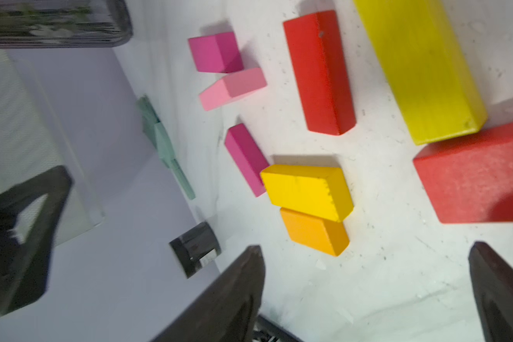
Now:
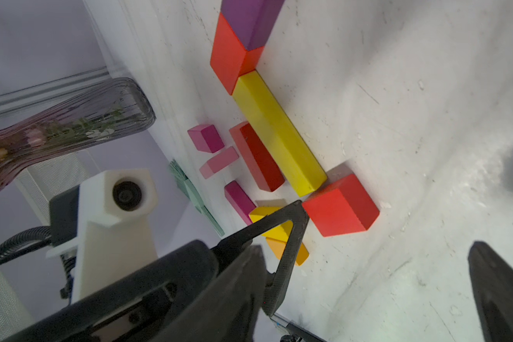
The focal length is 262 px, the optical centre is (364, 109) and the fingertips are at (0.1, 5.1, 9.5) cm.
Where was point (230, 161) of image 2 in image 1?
[249, 91]
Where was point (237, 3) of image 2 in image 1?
out of view
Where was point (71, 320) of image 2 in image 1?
out of view
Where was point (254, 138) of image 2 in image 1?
[334, 35]
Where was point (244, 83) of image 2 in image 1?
out of view
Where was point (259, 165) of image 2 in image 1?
[328, 86]
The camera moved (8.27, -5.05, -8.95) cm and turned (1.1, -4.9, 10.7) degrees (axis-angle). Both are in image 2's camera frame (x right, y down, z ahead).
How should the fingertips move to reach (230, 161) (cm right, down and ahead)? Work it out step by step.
In image 1: (249, 91)
Lens distortion: small, but non-square pixels can throw off triangulation
Depth ≈ 28.9 cm
Right of the camera ≈ -14.8 cm
Down from the camera ≈ 5.4 cm
Offset = (right, down, depth) − fingertips = (-14.8, 5.4, 28.9) − (0.1, 5.1, 9.5) = (-14.9, 0.3, 19.4) cm
Is that point where the fingertips would close? no
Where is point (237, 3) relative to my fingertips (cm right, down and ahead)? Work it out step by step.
In image 1: out of view, so can't triangulate
Depth ≈ 14.2 cm
Right of the camera ≈ -6.9 cm
Down from the camera ≈ -5.4 cm
Offset = (right, down, depth) − fingertips = (-6.9, -5.4, 14.2) − (0.1, 5.1, 9.5) = (-7.0, -10.5, 4.7) cm
Is that point where the fingertips would close? no
